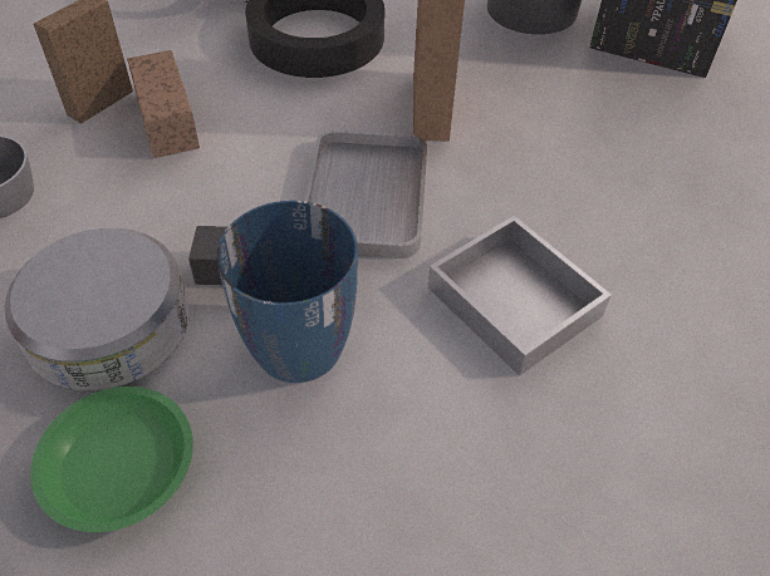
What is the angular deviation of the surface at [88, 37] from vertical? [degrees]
0 deg
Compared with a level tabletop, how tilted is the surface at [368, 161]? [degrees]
0 deg
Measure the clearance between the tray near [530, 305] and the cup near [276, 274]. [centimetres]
5.1 cm
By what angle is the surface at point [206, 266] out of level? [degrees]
90 deg
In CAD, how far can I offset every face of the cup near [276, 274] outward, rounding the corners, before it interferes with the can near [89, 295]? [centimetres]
3.0 cm
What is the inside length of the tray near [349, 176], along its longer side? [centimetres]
9.2 cm
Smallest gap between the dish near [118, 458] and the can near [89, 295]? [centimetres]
0.5 cm
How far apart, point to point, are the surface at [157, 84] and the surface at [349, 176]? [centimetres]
13.8 cm
